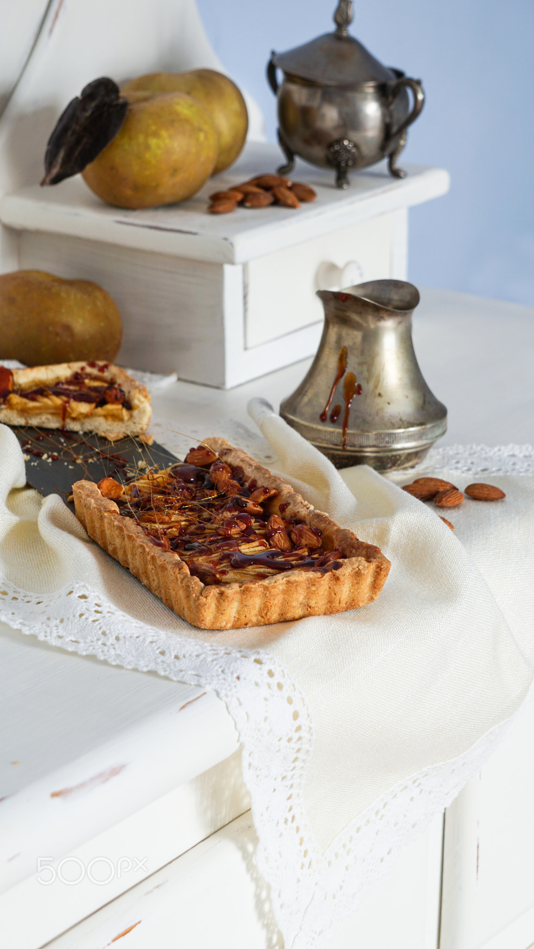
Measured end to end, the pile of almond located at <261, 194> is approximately 6.5 centimetres.
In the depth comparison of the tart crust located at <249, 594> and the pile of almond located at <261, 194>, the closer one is the tart crust.
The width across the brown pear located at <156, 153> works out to 8.3 centimetres.
